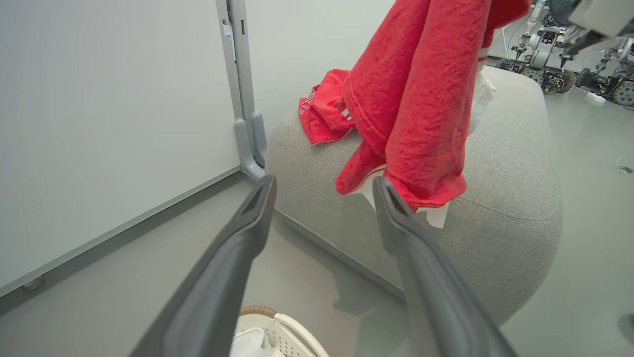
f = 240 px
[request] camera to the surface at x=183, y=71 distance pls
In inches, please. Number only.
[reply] 22.2
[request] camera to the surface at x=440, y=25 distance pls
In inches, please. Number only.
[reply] 6.8
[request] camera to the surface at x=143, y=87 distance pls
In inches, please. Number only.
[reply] 20.1
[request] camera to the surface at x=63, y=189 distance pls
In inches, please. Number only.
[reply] 18.1
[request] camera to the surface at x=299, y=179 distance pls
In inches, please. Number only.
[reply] 19.5
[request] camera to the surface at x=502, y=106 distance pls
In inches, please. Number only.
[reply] 22.7
